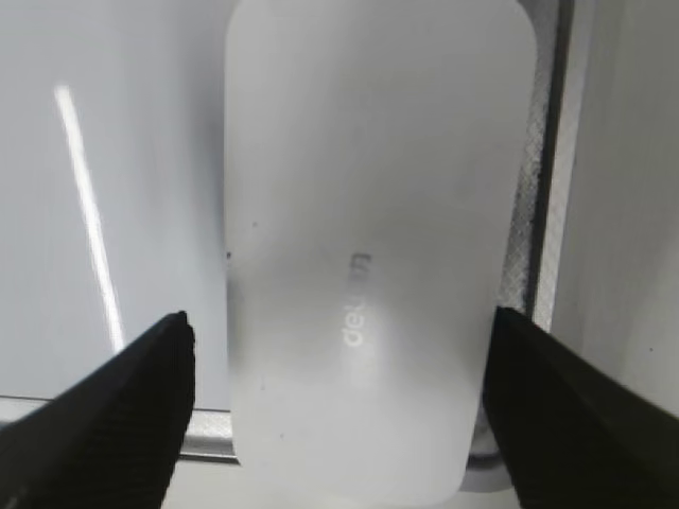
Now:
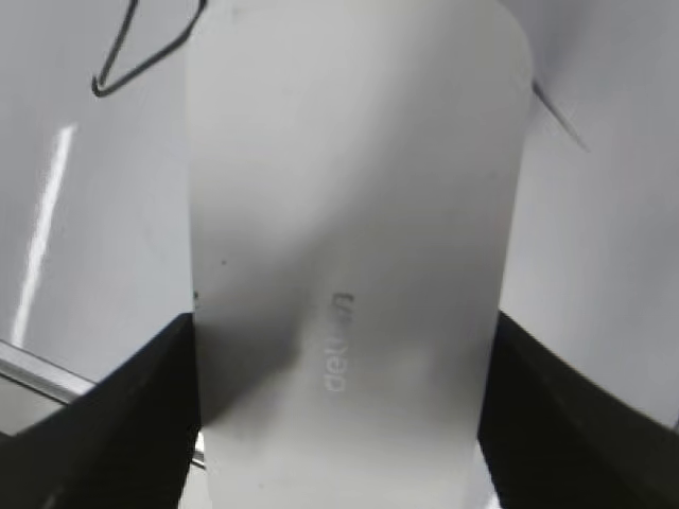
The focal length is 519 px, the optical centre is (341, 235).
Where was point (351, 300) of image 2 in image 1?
moved
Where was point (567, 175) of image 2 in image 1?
out of view
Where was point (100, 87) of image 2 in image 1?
out of view
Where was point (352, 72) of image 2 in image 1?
out of view
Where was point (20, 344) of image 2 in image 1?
out of view
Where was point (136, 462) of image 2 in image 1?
on the gripper
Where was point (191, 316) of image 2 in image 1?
on the gripper
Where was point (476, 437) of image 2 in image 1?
on the gripper
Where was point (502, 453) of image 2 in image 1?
on the gripper
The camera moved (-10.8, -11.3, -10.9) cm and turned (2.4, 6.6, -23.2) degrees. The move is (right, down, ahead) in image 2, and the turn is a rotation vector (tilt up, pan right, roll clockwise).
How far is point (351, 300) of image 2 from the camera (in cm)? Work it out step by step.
Match in image 1: it moved, so can't triangulate
Estimated depth ≈ 9.7 cm
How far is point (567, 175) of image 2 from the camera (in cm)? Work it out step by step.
Match in image 1: out of view, so can't triangulate
Estimated depth ≈ 23.1 cm
